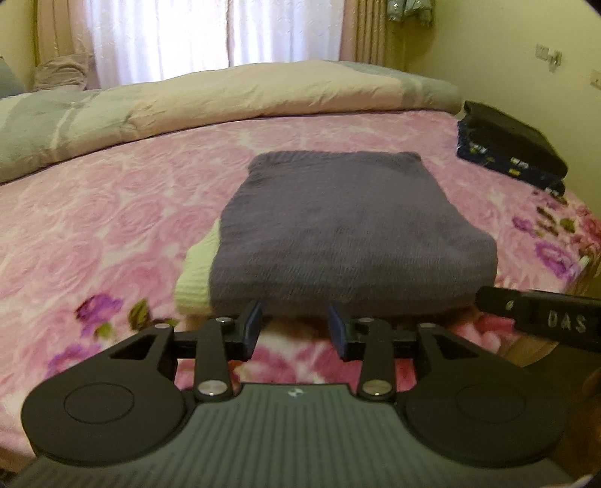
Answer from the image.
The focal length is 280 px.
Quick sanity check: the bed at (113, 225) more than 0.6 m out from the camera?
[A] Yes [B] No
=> B
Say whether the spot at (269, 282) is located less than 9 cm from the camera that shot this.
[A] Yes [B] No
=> B
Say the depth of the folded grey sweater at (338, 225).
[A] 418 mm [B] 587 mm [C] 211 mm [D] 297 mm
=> C
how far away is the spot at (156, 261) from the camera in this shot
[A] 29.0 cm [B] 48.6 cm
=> A
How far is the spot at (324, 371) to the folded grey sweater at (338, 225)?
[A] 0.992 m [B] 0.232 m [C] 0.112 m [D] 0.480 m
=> C
